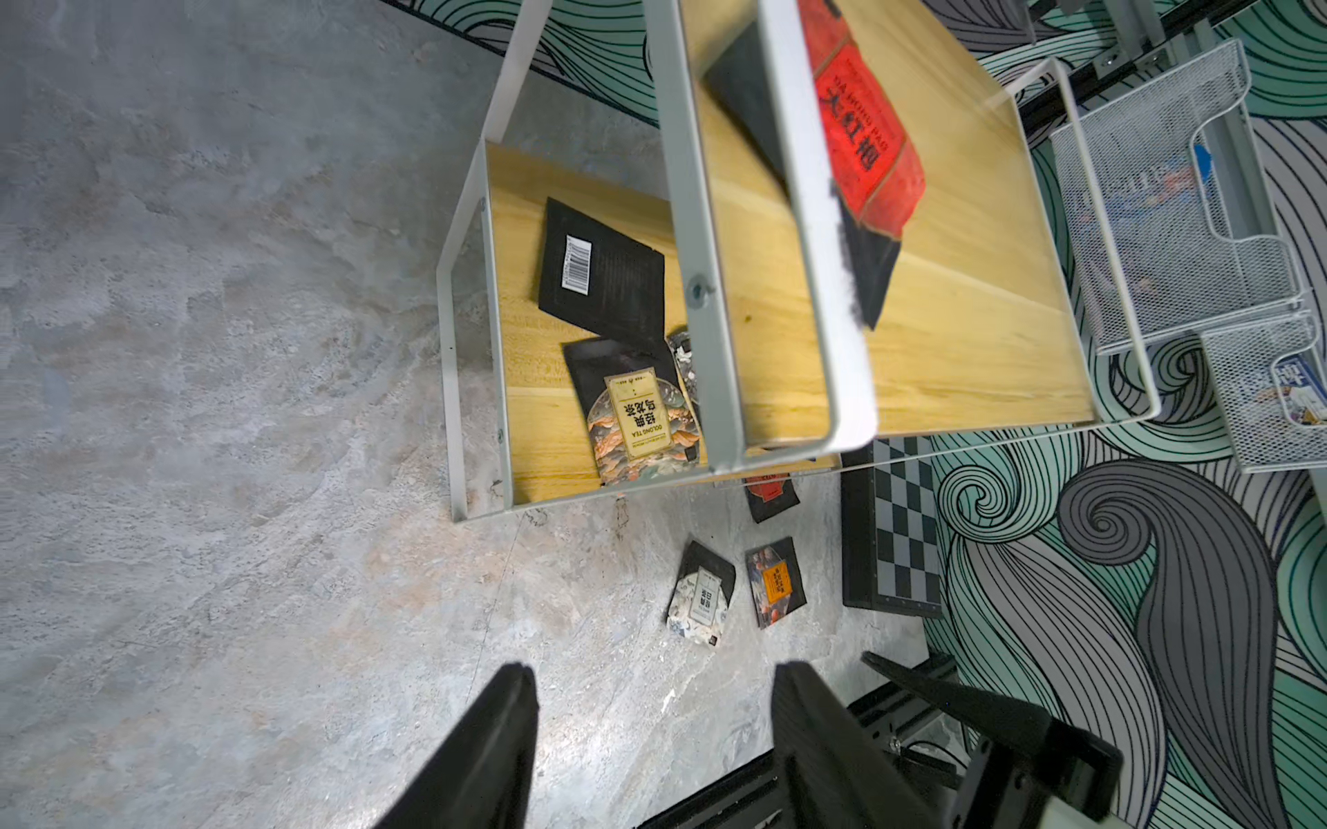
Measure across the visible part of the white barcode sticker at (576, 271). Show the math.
True span ≈ 3.4 cm
Edges: (574, 291), (580, 239)
Apparent span = sqrt((580 - 574)^2 + (291 - 239)^2) = 52 px
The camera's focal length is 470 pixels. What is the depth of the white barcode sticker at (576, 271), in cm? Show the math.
Depth = focal length * true span / apparent span = 470 * 3.4 / 52 = 30.7 cm
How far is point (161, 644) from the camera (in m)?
0.271
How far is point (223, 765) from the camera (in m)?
0.275
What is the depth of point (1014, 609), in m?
0.699
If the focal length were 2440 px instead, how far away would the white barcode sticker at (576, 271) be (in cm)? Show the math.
Depth = focal length * true span / apparent span = 2440 * 3.4 / 52 = 159.5 cm
